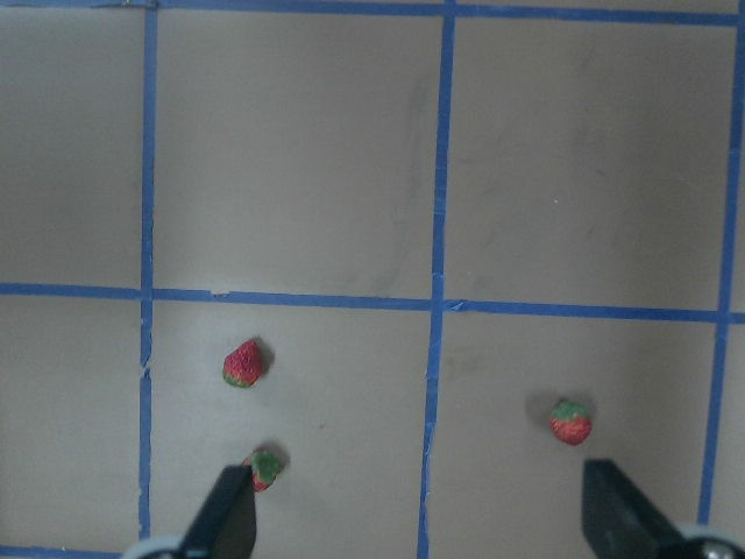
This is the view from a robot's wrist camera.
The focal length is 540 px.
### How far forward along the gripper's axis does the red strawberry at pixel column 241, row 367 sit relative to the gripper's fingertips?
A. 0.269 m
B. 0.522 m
A.

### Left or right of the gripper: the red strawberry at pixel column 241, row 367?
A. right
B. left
B.

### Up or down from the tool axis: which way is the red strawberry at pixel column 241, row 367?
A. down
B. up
A.

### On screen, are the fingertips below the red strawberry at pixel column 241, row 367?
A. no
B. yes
B.

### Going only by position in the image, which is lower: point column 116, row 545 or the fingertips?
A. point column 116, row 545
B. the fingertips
A.

